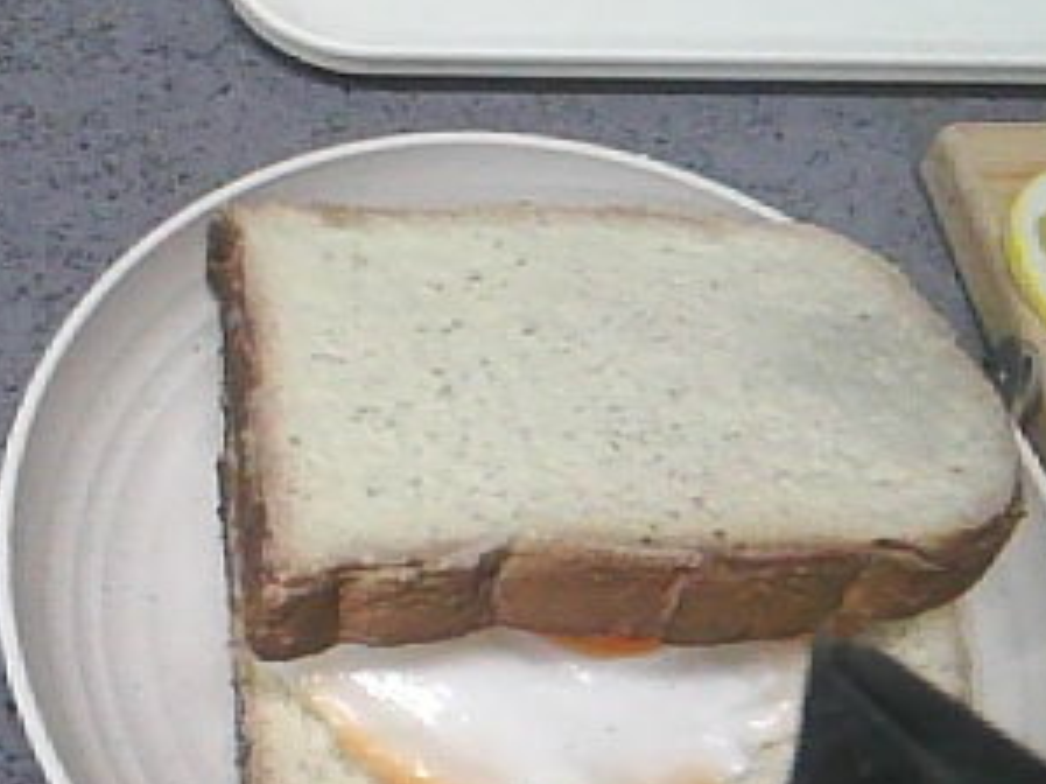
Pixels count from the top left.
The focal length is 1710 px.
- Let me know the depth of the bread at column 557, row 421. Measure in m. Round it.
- It's roughly 0.30 meters from the lens.
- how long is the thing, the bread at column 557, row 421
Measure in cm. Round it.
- It's about 14 centimeters long.
